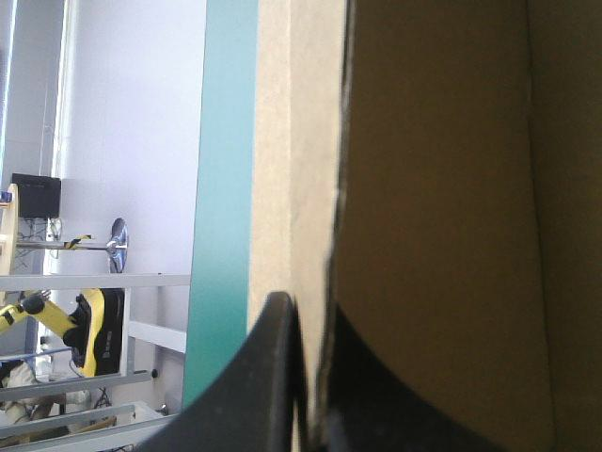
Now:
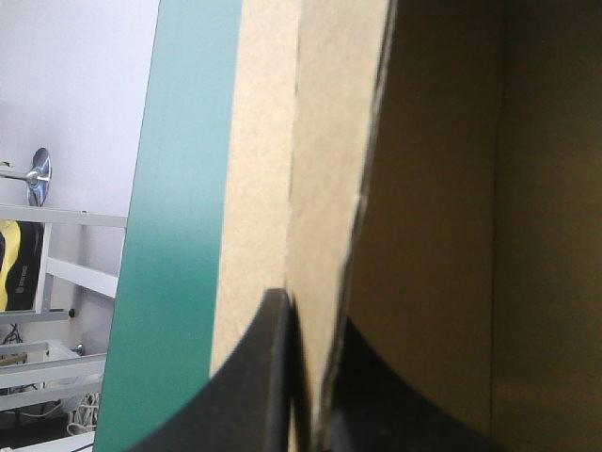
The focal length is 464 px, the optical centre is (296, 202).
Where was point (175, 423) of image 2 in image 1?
on the gripper
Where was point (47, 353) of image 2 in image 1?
[134, 415]
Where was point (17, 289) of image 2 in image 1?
[104, 354]
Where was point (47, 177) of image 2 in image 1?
[125, 245]
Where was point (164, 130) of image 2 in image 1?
[214, 187]
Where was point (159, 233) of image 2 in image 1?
[217, 284]
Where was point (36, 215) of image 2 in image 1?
[116, 281]
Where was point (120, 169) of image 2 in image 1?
[189, 230]
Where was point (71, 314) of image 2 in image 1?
[154, 375]
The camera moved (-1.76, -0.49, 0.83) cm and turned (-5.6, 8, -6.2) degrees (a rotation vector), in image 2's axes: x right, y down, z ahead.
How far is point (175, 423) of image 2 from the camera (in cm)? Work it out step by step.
Same point in image 1: it moves with the camera, so can't triangulate
Depth by eye ≈ 6.5 cm
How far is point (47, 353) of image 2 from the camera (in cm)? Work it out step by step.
Same point in image 1: (134, 415)
Lens distortion: small
Without the rotation = (134, 415) rotated by (5.6, -8, 6.2) degrees = (44, 351)
Parallax in x = 44 − 47 = -3 px, too small to triangulate
Depth by eye ≈ 167.4 cm
